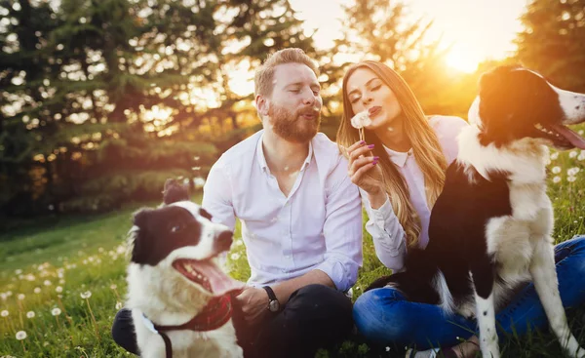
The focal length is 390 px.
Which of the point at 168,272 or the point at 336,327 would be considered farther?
the point at 336,327

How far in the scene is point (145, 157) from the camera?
1908 centimetres

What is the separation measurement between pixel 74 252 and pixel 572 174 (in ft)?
38.3

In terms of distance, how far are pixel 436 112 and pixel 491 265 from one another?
17.4 meters

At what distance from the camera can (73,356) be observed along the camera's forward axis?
322cm

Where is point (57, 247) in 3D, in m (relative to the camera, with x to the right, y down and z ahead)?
(-7.82, 2.27, 12.96)

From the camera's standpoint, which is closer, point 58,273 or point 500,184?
point 500,184

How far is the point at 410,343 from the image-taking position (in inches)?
96.3

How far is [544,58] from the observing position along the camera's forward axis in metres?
19.0

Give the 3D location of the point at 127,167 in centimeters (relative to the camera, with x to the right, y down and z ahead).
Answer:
(-815, -58, 1927)

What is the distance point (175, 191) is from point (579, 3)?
2231cm

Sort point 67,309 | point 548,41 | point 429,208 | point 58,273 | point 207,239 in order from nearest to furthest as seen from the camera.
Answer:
1. point 207,239
2. point 429,208
3. point 67,309
4. point 58,273
5. point 548,41

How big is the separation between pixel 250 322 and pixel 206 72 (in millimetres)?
20351

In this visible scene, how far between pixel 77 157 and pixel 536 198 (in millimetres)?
22728

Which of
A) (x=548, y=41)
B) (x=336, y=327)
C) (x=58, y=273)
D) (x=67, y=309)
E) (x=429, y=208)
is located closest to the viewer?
(x=336, y=327)

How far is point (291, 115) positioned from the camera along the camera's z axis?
281 centimetres

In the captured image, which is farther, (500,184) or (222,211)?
(222,211)

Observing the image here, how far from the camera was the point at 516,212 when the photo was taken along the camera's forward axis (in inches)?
81.4

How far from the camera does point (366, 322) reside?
249cm

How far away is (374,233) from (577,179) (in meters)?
2.88

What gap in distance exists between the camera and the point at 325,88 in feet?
58.6

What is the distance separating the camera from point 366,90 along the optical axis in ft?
9.39

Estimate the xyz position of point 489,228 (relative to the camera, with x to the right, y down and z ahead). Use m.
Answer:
(1.05, 0.26, 2.08)
